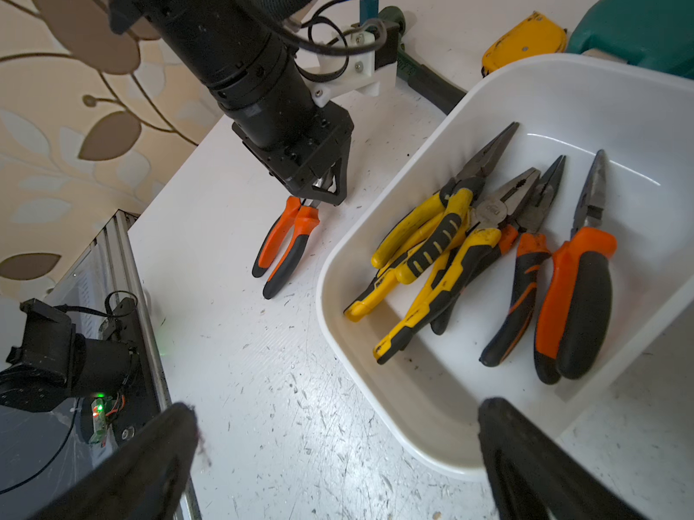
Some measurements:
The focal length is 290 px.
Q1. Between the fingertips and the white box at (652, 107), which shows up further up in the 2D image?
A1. the white box at (652, 107)

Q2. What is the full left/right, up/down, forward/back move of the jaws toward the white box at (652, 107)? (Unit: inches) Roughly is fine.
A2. right 7 in, up 3 in, forward 5 in

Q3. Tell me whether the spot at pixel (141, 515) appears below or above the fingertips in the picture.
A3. below

